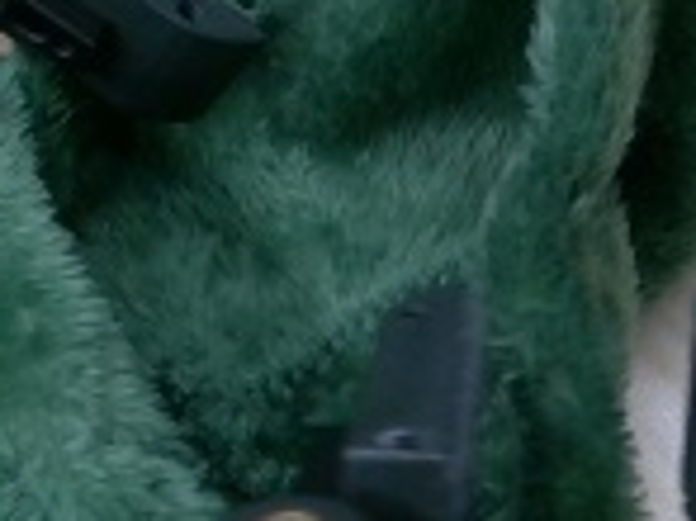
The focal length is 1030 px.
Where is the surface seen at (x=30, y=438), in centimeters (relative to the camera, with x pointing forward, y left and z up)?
(12.5, 3.6, -2.1)

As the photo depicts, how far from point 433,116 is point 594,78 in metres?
0.045

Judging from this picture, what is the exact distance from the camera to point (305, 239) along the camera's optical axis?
150 mm

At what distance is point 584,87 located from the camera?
103mm

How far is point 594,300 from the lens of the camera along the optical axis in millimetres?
103

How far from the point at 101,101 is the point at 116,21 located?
0.059ft

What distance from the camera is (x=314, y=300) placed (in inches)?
5.73

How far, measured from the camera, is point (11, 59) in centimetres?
15.3

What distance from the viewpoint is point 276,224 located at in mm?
152

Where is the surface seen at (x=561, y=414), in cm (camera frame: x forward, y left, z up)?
(10.3, -2.2, -1.6)

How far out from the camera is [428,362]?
83mm

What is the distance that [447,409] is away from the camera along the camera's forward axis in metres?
0.075

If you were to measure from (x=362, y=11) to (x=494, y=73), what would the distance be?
0.020 meters

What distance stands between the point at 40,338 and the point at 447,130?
2.39 inches

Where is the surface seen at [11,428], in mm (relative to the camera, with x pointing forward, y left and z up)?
(126, 39, -20)

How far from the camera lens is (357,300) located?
0.467 ft
